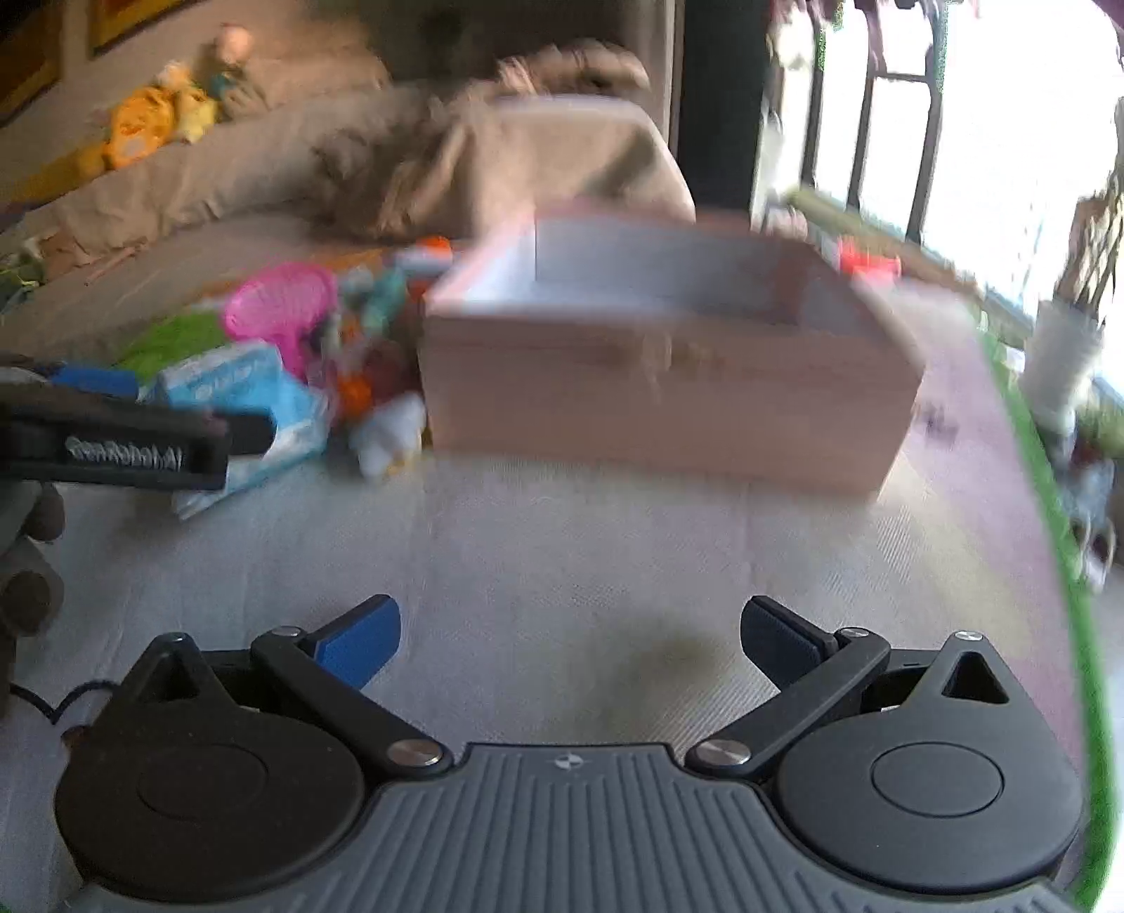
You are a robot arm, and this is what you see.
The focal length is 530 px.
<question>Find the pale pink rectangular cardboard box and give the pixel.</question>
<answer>(x=661, y=394)</answer>
